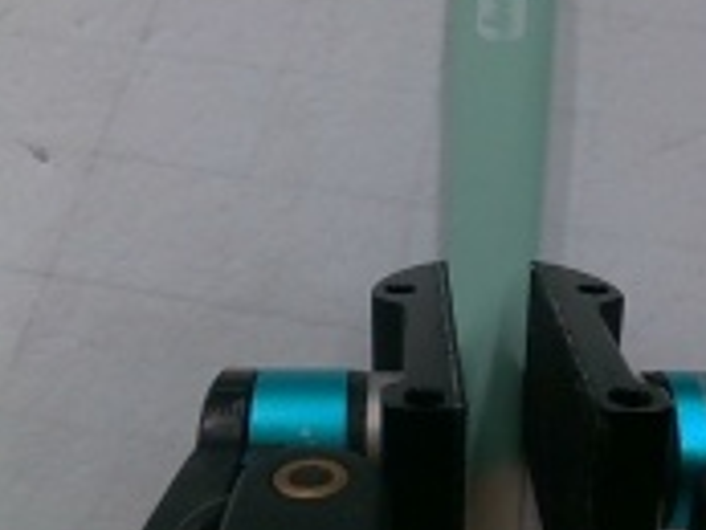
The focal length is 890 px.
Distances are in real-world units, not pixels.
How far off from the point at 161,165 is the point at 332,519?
0.081 meters

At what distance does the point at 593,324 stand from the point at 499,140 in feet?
0.135

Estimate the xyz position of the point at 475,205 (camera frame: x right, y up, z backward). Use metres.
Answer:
(0.015, 0.007, -0.111)

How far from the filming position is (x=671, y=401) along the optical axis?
0.072 metres

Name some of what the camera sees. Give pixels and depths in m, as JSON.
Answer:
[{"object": "mint spatula", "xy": [499, 116], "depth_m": 0.122}]

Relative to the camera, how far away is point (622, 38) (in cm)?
13.7

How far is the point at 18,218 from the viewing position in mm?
130

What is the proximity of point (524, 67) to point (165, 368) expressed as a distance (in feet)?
0.213

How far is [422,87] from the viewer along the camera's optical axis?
0.433 feet

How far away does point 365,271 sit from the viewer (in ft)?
0.400

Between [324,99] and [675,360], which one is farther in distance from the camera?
[324,99]

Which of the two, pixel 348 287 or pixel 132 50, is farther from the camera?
pixel 132 50

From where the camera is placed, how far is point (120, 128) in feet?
0.445

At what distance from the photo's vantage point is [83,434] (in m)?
0.114

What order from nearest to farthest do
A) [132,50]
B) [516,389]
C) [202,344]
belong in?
[516,389], [202,344], [132,50]

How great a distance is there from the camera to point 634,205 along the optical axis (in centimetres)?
12.4

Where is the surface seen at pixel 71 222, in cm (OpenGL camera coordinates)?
(-4.0, 0.6, -12.9)
